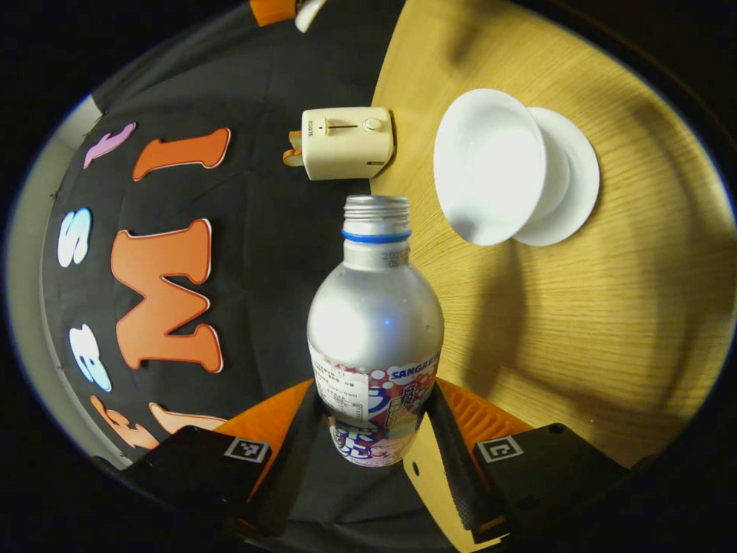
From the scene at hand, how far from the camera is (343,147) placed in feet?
1.101

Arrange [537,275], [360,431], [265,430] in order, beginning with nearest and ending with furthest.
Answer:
[265,430], [360,431], [537,275]

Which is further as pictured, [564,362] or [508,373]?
[508,373]

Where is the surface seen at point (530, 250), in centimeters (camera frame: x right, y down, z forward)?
(10.6, -2.0, 13.5)

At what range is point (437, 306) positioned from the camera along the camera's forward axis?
0.334ft

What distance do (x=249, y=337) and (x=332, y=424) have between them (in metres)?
0.428

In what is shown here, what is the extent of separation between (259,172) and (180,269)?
0.310 m

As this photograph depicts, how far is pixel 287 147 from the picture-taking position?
46.3 cm

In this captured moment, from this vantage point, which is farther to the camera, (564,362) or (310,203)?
(310,203)

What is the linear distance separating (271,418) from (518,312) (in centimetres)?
17.0

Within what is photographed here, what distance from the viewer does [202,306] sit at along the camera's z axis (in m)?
0.445

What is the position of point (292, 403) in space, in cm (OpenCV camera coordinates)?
(-4.0, 7.4, 10.7)

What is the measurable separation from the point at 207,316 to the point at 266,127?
50.0cm

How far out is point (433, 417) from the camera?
10.8 centimetres

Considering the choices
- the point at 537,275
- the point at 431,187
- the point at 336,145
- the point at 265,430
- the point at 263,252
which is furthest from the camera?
the point at 263,252

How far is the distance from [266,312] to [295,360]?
0.132 meters

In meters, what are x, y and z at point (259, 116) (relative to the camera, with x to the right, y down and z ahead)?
(-0.250, -0.418, 0.408)

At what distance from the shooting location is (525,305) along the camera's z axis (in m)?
0.143

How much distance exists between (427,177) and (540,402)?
286mm

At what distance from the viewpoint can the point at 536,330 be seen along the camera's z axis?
132mm

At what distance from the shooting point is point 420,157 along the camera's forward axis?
27.9cm

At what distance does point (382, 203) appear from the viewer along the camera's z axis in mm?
85

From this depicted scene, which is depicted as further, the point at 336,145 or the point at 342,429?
the point at 336,145
